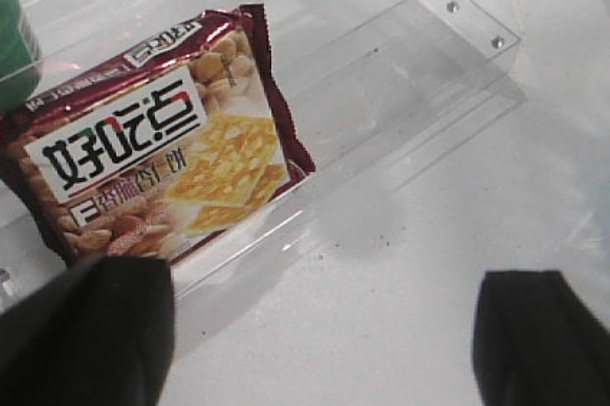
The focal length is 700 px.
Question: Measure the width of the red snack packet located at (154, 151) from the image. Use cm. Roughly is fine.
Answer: Approximately 14 cm.

